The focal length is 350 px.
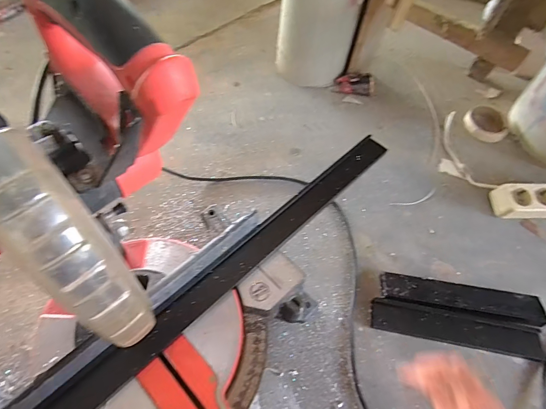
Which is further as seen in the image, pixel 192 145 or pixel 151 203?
pixel 192 145

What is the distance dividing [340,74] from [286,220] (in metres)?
0.475

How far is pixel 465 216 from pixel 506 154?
0.221m

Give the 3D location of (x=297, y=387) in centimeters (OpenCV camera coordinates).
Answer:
(3.3, 25.9, 50.2)

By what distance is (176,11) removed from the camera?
0.978 m

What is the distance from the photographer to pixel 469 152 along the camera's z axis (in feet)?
2.553

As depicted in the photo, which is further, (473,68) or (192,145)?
(473,68)

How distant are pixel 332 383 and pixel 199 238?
30.9cm

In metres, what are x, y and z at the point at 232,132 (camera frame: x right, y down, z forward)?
(-0.090, -0.157, 0.760)

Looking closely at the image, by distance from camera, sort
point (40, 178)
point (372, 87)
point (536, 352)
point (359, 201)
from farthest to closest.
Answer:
point (372, 87), point (359, 201), point (536, 352), point (40, 178)

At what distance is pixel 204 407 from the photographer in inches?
16.40

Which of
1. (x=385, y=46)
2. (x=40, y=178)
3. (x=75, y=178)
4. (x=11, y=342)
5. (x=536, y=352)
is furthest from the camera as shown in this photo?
(x=385, y=46)

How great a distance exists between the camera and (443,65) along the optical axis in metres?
0.926

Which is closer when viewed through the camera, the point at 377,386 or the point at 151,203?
the point at 377,386

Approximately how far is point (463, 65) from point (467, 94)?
8.2 centimetres

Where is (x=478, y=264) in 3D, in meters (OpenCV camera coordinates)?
(0.355, 0.104, 0.638)

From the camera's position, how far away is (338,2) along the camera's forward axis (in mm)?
704

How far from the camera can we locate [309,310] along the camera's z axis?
21.77 inches

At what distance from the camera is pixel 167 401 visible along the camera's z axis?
412 millimetres

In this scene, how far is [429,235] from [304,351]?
0.318 metres

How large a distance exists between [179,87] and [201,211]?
0.464 metres

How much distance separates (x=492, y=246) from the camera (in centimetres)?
64.4

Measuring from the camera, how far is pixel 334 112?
2.625 ft
